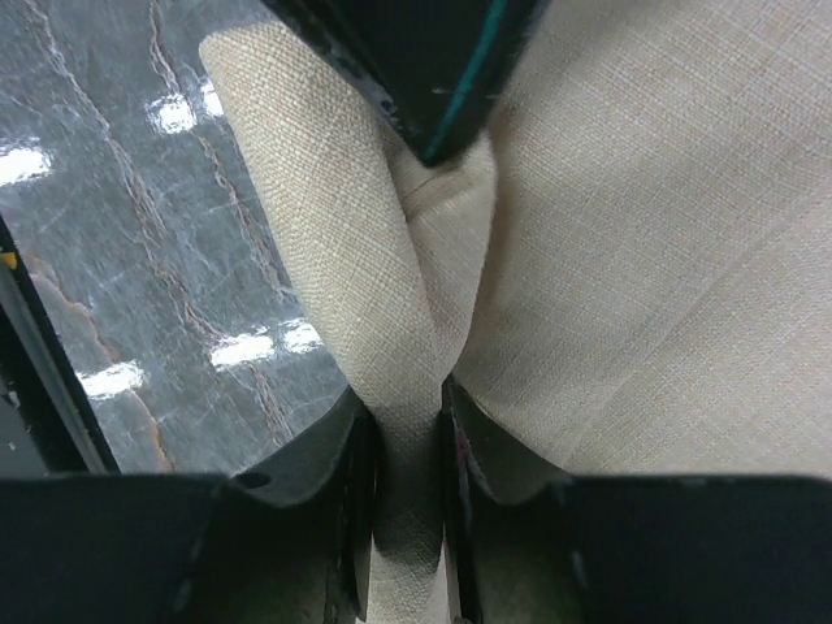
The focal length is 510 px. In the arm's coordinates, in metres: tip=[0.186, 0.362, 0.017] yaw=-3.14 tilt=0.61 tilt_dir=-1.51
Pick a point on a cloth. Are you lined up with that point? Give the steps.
Cloth: pixel (642, 319)
Spot straight below the gripper: (407, 384)
Offset right in the picture ≈ 0.066 m
Offset up in the picture ≈ 0.020 m
Picture right, in the arm's axes = (cos(yaw), sin(yaw)) = (cos(-3.14), sin(-3.14)) = (-1.000, -0.002)
Picture up, in the arm's axes = (-sin(yaw), cos(yaw)) = (0.002, -1.000)
Move = offset right * picture right + offset up * picture up = 0.066 * (-1.000, -0.002) + 0.020 * (0.002, -1.000) = (-0.066, -0.020) m
Goal = tip + move = (0.186, 0.362) + (-0.066, -0.020) = (0.120, 0.342) m
Length of the move = sqrt((-0.066)^2 + (-0.020)^2) = 0.069 m
Lined up (within 0.02 m)? 0.069 >= 0.02, so no
